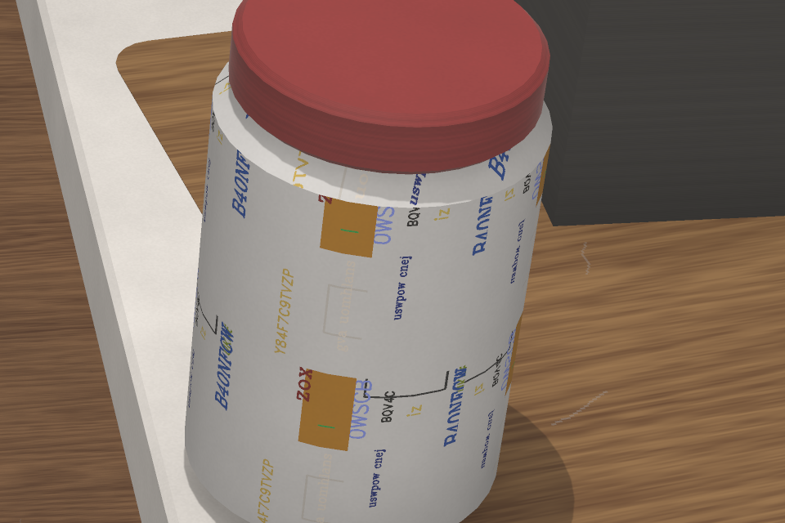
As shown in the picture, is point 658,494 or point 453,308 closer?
point 453,308

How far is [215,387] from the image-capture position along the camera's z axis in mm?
652

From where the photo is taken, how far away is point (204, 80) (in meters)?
0.82

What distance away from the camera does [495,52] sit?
619 millimetres

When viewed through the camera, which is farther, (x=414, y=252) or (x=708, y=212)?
(x=708, y=212)

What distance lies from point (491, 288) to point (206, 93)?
0.21 meters

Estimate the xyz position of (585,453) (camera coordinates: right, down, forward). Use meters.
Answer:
(0.047, 0.046, 0.704)

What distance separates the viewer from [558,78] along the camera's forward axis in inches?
30.34

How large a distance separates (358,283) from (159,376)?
0.11m

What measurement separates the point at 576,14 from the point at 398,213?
0.17 m

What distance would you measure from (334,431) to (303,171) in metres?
0.07

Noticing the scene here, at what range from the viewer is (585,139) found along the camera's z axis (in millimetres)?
767

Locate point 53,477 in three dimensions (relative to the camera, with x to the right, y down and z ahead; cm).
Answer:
(-19.6, 12.5, 168.7)

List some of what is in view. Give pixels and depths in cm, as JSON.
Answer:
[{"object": "jar", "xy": [365, 257], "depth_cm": 61.1}]

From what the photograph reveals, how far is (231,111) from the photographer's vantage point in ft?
2.04

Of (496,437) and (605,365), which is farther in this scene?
(605,365)

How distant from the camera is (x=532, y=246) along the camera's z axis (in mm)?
644

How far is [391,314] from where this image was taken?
620 millimetres
